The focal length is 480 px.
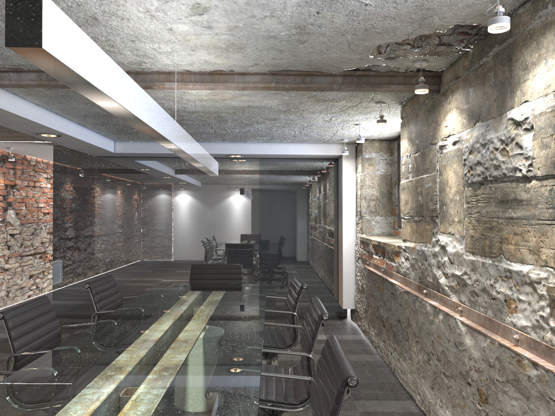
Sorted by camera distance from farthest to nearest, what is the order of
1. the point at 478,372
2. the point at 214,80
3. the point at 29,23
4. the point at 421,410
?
the point at 421,410 > the point at 214,80 > the point at 478,372 > the point at 29,23

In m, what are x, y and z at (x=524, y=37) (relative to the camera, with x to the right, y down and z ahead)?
(0.98, -0.67, 1.90)

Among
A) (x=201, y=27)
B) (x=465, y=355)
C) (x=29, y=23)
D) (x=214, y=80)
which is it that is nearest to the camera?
(x=29, y=23)

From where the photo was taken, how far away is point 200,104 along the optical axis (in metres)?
3.74

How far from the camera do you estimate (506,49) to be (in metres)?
2.05

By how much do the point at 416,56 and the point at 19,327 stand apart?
2438 millimetres

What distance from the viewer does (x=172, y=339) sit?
226 cm

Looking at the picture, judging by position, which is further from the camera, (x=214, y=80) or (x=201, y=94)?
(x=201, y=94)

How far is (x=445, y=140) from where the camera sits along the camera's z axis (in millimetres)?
2772

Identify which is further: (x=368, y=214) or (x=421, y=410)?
(x=368, y=214)

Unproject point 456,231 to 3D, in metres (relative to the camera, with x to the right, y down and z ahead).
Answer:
(0.97, 0.12, 2.60)

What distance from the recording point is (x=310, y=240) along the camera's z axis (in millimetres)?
6050

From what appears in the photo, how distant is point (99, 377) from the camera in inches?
67.9

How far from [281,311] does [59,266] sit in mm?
3990

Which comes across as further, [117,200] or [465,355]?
[117,200]

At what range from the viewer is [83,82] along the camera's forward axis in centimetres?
120

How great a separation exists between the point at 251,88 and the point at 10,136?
11.2 ft

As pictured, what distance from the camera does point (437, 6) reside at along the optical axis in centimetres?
196

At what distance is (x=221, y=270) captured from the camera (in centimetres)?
442

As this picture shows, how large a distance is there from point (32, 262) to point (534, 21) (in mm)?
5471

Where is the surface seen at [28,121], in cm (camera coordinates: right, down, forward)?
(-193, -68, 373)

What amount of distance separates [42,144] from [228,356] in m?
4.78

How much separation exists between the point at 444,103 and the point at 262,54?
3.59ft
